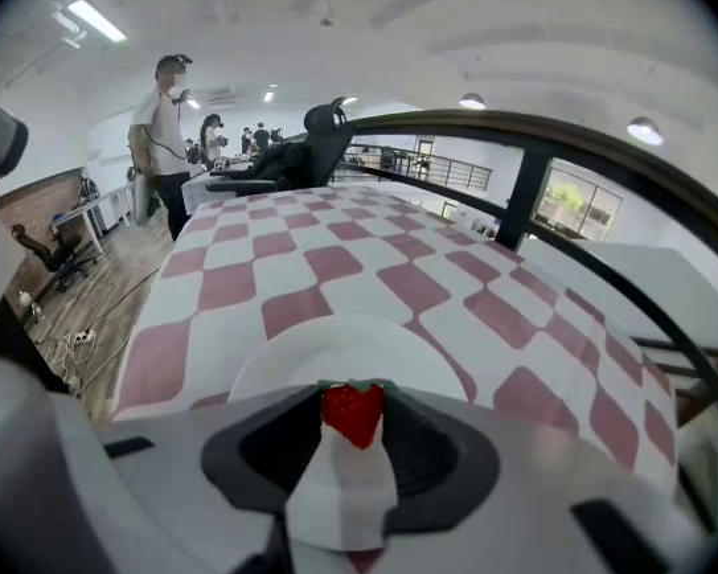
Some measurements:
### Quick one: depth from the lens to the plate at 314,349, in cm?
14.0 cm

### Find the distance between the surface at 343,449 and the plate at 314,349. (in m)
0.069 m

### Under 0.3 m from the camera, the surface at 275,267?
yes

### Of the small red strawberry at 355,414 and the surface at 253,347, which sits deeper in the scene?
the surface at 253,347

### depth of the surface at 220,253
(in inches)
10.0 in

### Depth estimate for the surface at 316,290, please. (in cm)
20.4 cm

